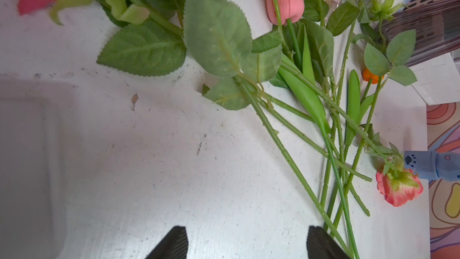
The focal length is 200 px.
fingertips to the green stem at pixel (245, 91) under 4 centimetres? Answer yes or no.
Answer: no
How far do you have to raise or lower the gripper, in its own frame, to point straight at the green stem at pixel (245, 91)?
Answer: up 4.3 centimetres
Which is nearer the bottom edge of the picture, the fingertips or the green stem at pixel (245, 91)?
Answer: the fingertips
